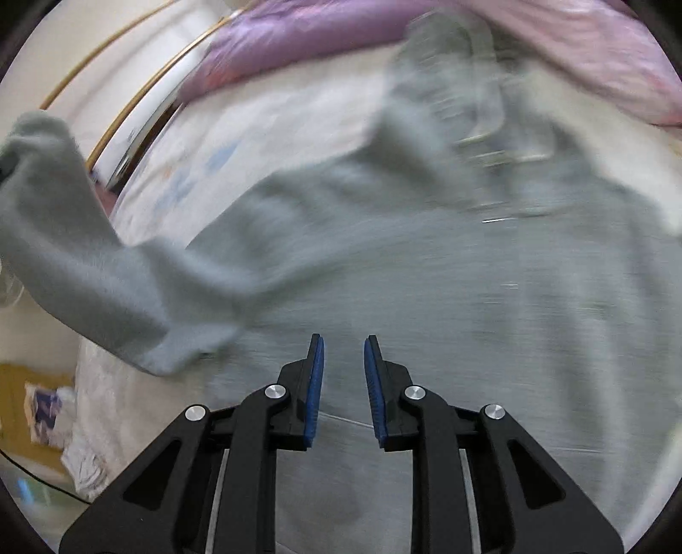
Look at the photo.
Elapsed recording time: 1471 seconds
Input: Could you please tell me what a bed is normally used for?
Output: A bed is normally used for sleeping or resting.
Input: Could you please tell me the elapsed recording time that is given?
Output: 1471 seconds
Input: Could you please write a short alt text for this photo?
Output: A two-fingered black gripper with blue tips hovers over a grey garment spread out on a bed.
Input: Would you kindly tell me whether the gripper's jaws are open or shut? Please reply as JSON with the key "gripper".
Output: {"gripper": "open"}
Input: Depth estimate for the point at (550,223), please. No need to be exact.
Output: The distance between the lens and the point at (550,223) is 16 cm.
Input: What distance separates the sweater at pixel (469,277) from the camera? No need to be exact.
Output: The z-distance from the camera to the sweater at pixel (469,277) is 17 cm.
